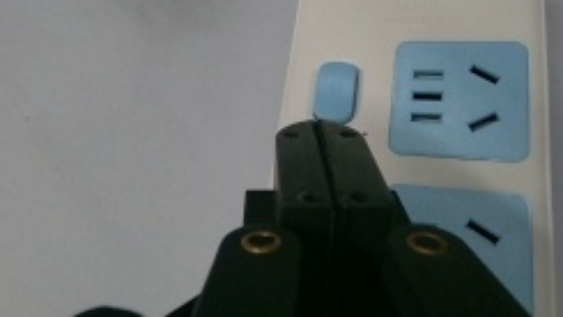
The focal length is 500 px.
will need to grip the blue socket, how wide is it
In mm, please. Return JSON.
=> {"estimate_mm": 34}
